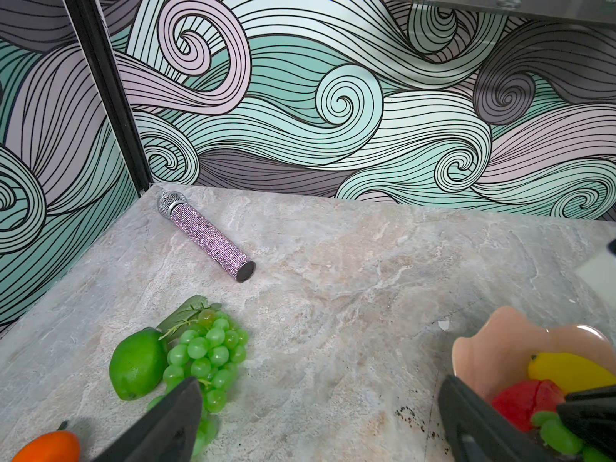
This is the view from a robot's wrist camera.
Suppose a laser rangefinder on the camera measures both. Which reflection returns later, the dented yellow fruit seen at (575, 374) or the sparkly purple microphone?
The sparkly purple microphone.
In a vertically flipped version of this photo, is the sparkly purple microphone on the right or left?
Left.
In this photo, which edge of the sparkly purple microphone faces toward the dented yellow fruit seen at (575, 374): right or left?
Right.
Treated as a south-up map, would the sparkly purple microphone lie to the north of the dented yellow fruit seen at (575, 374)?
No.
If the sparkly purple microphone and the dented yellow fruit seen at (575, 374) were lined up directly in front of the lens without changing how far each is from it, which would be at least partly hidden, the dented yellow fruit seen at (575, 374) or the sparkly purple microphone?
The sparkly purple microphone.
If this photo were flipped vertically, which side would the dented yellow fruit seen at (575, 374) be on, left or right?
Right.
